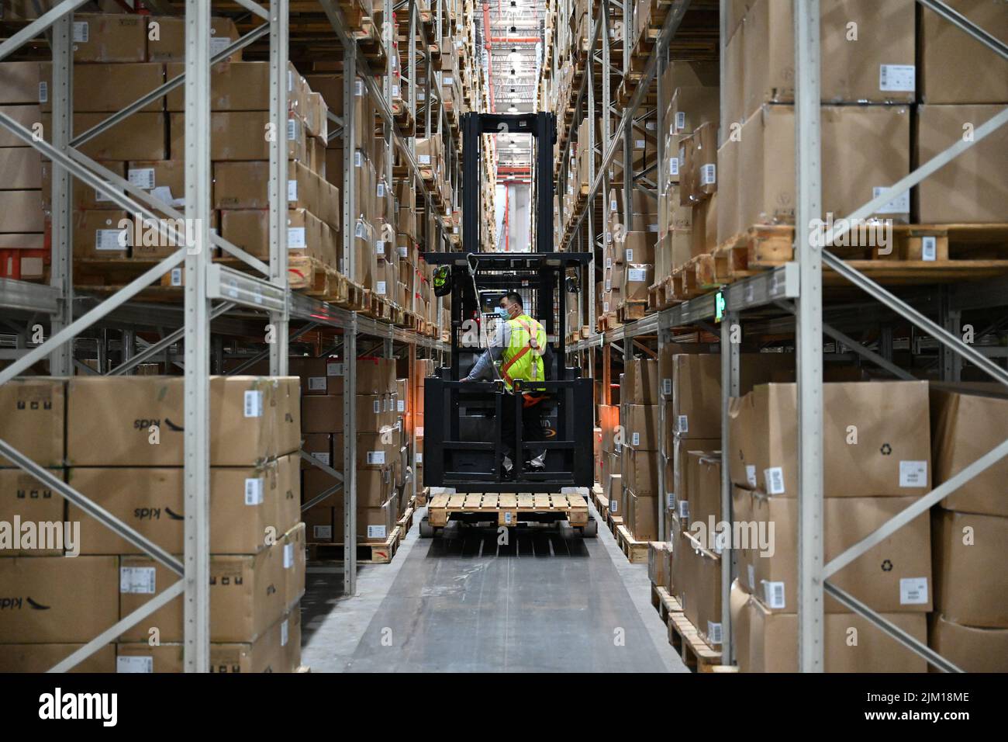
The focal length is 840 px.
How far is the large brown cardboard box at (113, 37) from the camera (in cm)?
424.2
